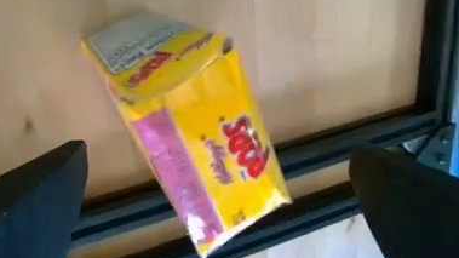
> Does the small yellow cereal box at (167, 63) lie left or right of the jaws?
Left.
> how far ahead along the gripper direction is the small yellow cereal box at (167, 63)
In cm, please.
About 3.3 centimeters.
